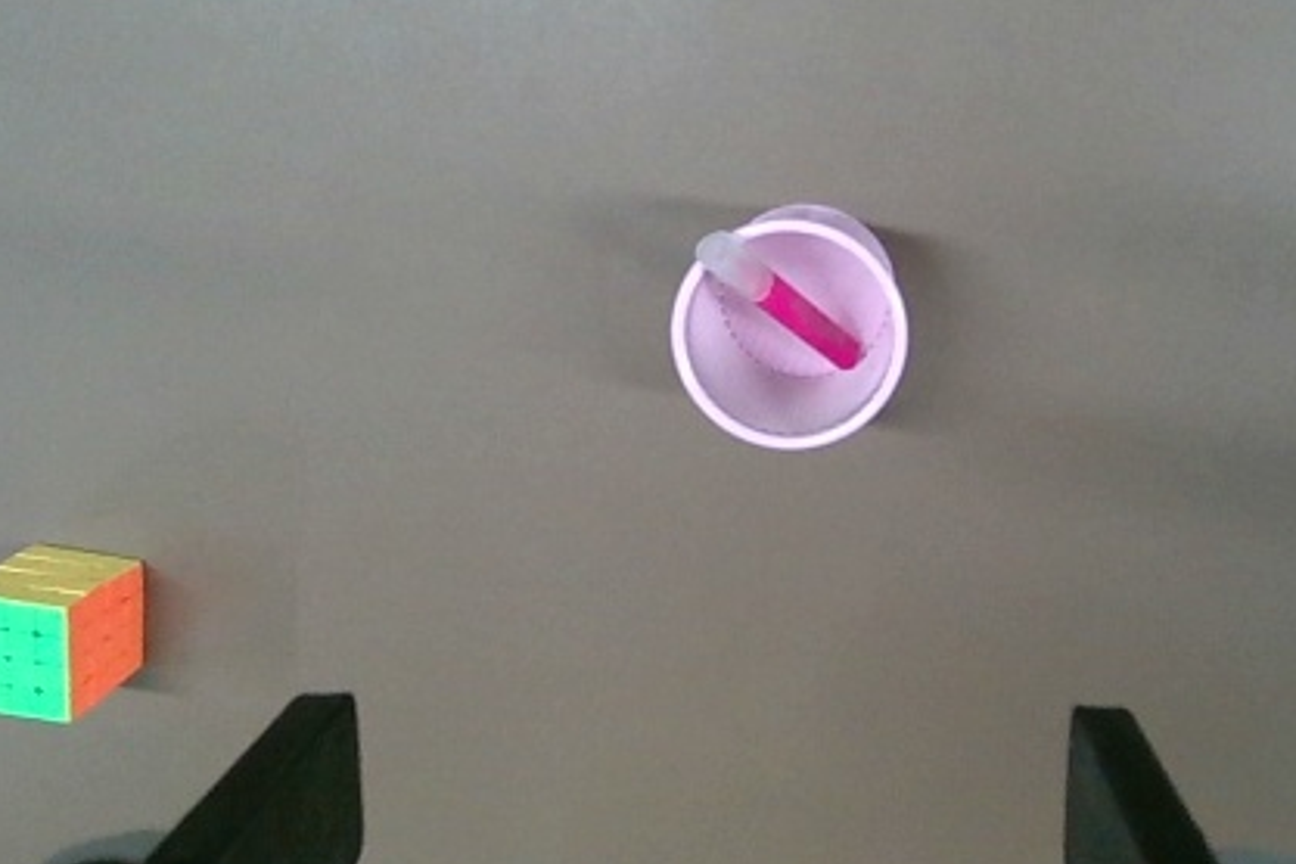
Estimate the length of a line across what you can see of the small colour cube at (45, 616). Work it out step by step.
True size ≈ 8.8 cm
Opposite edges: (40, 718), (49, 544)
Size in the image = √((49 − 40)² + (718 − 544)²) = 174 px
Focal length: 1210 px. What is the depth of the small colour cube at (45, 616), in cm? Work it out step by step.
Depth = focal length × true size ÷ size in the image = 1210 × 8.8 ÷ 174 = 61.2 cm
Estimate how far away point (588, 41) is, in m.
0.541
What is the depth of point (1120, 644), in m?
0.577
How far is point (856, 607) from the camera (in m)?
0.584
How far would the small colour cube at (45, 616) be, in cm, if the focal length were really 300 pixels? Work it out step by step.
Depth = focal length × true size ÷ size in the image = 300 × 8.8 ÷ 174 = 15.2 cm
